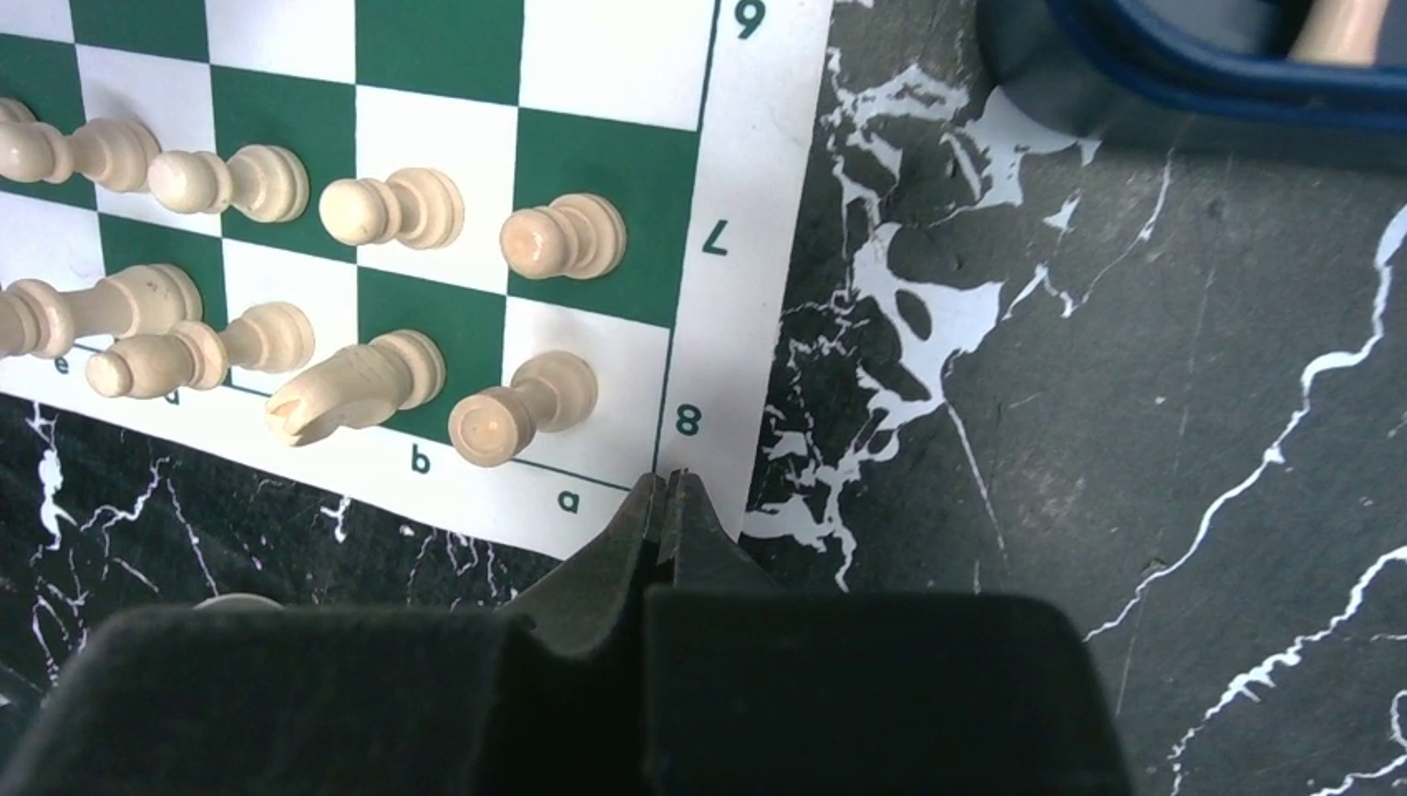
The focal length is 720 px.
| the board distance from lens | 5.2 inches. |
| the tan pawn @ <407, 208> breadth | 0.5 inches. |
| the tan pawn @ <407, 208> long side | 1.1 inches. |
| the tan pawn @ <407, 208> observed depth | 5.4 inches. |
